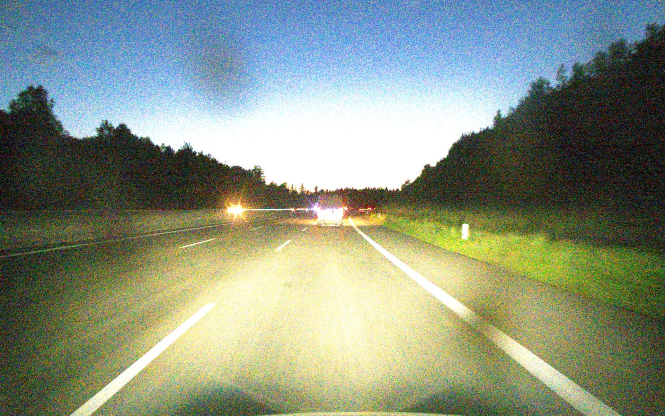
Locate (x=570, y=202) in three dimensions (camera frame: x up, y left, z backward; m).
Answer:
(0.09, -9.48, -22.83)

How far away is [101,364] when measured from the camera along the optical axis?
214 inches

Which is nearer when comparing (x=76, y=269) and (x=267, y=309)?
(x=267, y=309)

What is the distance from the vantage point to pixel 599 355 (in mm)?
6205

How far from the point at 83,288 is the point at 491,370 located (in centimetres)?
787

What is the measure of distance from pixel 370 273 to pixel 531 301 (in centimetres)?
478

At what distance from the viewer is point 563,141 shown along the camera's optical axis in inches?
1457

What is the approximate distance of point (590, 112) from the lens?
4077cm

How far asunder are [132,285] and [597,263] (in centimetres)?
941

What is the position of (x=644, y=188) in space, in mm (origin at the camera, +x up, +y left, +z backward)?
(529, -10565, -19313)

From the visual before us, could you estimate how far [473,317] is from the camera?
27.3 feet

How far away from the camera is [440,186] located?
240ft

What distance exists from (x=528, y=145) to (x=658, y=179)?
24.7 meters

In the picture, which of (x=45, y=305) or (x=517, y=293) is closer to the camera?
(x=45, y=305)

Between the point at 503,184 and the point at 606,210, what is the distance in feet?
59.0

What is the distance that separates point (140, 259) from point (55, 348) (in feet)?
34.4

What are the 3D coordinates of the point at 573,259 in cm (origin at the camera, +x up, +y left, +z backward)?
(-118, -537, -1275)

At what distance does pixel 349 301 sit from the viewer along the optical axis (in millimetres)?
9482

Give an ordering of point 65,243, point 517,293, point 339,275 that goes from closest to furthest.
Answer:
point 517,293 < point 339,275 < point 65,243

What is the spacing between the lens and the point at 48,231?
20695 millimetres

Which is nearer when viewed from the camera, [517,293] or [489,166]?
[517,293]

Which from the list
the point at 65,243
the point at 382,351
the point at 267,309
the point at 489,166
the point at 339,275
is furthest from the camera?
the point at 489,166

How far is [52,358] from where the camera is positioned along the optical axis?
5.70 metres
